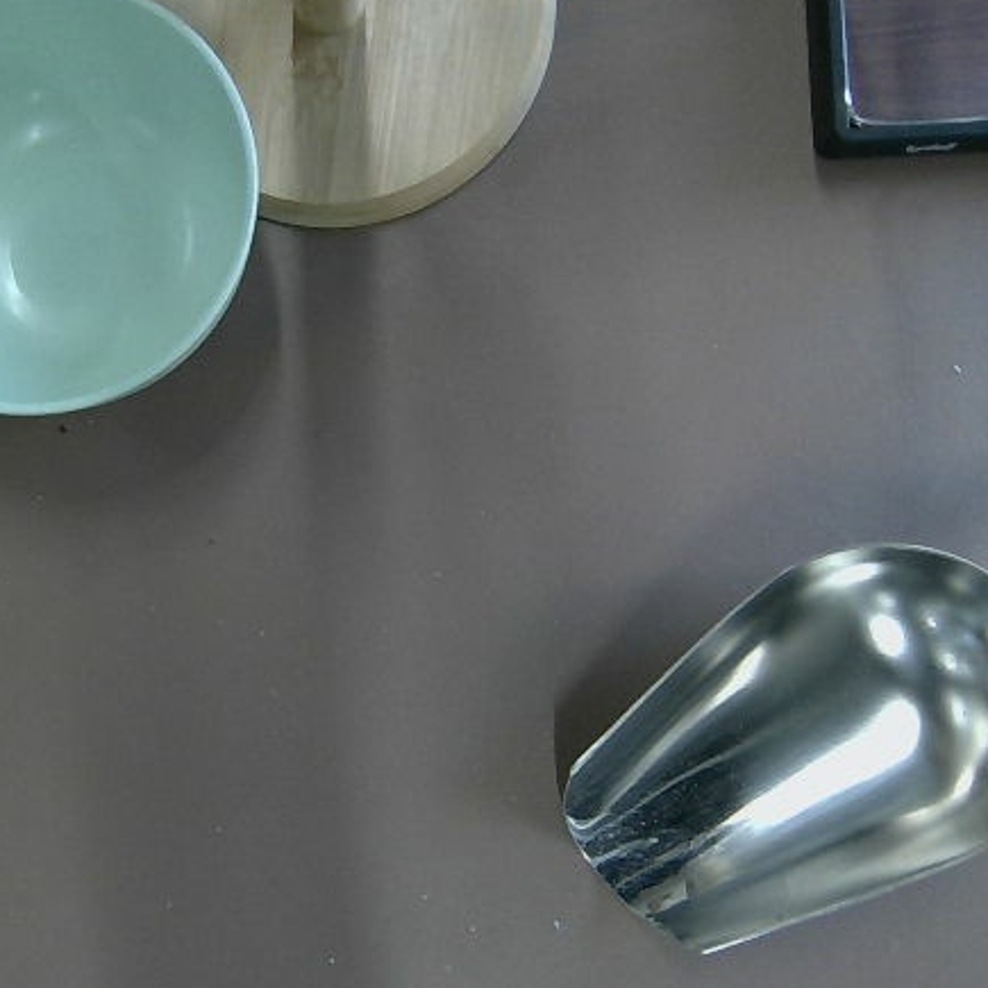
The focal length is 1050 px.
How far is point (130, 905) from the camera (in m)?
0.353
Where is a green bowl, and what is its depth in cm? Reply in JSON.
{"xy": [35, 171], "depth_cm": 35.8}
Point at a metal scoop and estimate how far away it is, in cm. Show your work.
Pixel: (859, 727)
Edge pixels: (774, 580), (893, 887)
Size in the image = sqrt((893 - 774)^2 + (887 - 580)^2) = 329 px
Physical size: about 9.9 cm
Depth = focal length * physical size / size in the image = 1050 * 9.9 / 329 = 31.6 cm
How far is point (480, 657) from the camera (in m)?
0.350
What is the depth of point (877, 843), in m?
0.313
